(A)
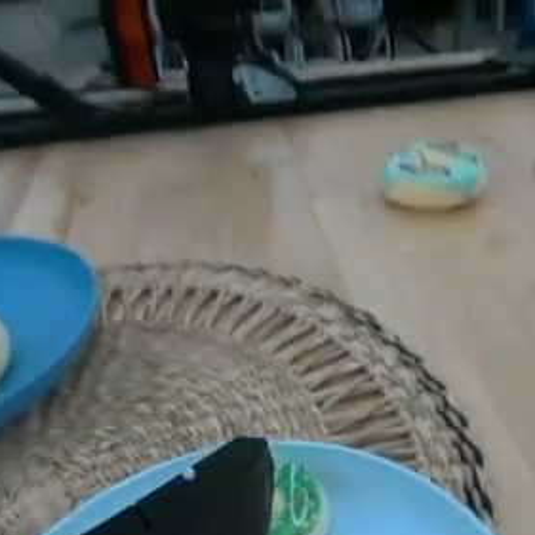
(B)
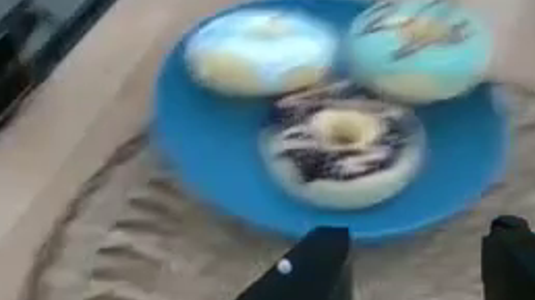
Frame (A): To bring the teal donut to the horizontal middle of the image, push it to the left.
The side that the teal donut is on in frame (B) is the right.
